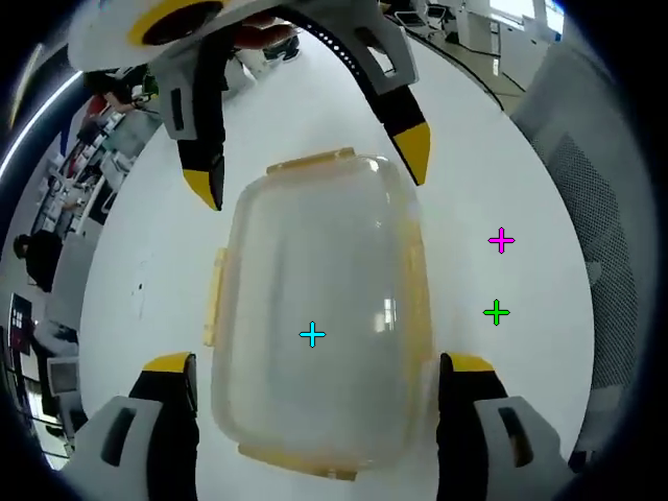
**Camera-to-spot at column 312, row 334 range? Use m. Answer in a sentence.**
The distance from the camera to the spot at column 312, row 334 is 0.128 metres.

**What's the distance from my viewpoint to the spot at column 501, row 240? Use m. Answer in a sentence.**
The distance between the lens and the spot at column 501, row 240 is 0.145 metres.

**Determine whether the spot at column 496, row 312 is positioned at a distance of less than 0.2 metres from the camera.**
yes

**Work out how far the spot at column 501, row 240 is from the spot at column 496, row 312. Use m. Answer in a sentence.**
The actual distance between the spot at column 501, row 240 and the spot at column 496, row 312 is close to 0.061 metres.

